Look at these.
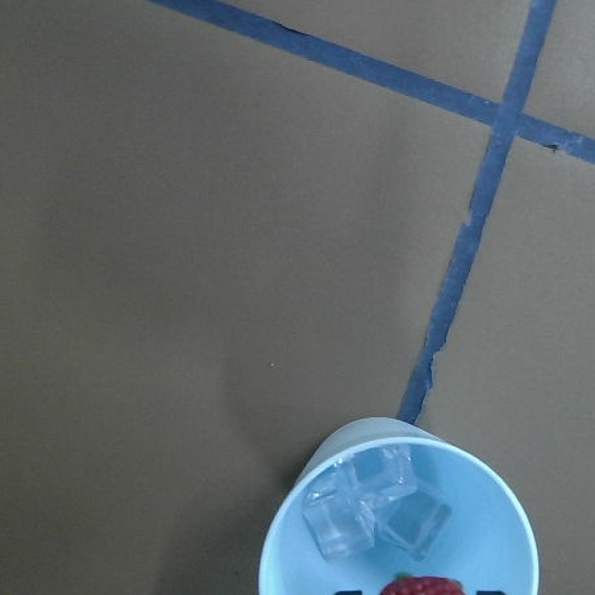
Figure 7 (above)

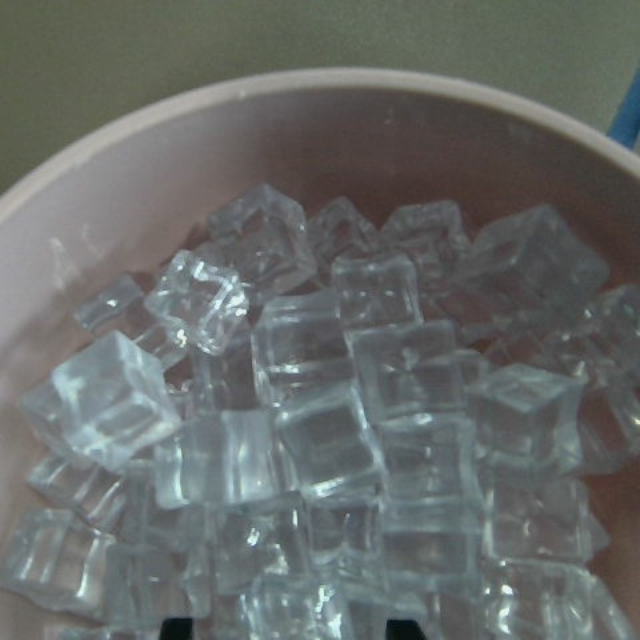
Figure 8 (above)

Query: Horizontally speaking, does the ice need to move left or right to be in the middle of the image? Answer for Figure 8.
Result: right
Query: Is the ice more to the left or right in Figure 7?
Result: right
